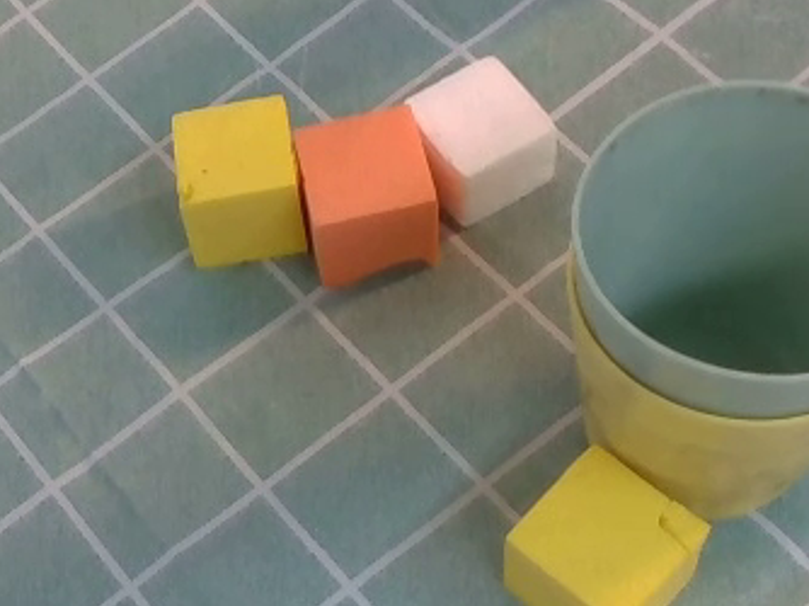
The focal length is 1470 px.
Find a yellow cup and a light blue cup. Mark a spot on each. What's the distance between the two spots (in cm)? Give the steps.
Yellow cup: at (718, 466), depth ≈ 35.4 cm
Light blue cup: at (761, 236), depth ≈ 37.9 cm
Difference in the image plane ≈ 6.1 cm
Depth difference = 37.9 − 35.4 = 2.5 cm
Straight-line distance = √(difference in the image plane² + depth difference²) = √(6.1² + 2.5²) = 6.6 cm
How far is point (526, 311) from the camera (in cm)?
45.0
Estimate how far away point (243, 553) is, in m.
0.428
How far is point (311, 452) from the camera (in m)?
0.440
